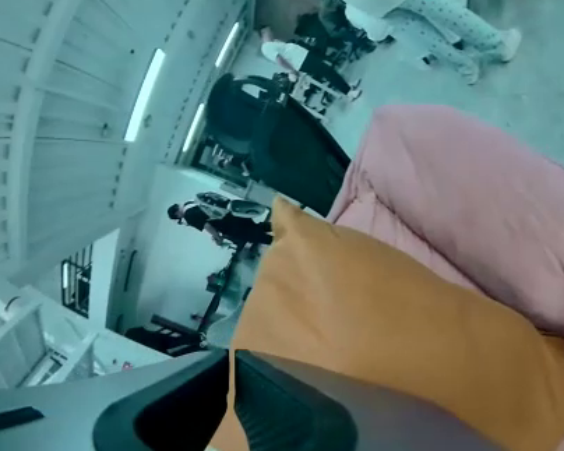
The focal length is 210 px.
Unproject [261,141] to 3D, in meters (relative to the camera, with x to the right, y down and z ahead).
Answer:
(-0.039, -0.181, 0.444)

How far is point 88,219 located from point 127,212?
3.135 ft

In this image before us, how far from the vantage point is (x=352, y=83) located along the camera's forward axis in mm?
3162

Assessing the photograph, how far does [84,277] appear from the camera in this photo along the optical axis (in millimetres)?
3067

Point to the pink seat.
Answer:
(511,217)

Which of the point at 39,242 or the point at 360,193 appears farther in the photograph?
the point at 39,242

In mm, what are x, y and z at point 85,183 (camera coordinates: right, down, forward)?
(-2484, -619, 1986)

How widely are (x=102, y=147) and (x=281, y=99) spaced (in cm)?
288.5

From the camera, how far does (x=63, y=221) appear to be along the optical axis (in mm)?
1738

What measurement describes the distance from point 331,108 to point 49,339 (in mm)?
5073

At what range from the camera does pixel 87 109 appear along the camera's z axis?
1.548 meters

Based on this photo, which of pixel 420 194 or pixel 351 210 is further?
pixel 351 210

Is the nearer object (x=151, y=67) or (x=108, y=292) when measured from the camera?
(x=151, y=67)

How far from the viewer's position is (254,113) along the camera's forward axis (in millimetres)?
518

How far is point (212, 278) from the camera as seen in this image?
442.5 cm

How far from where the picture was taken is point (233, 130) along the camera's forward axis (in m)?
0.476

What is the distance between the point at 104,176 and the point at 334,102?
4.167 metres

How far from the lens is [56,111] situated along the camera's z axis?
1149 millimetres
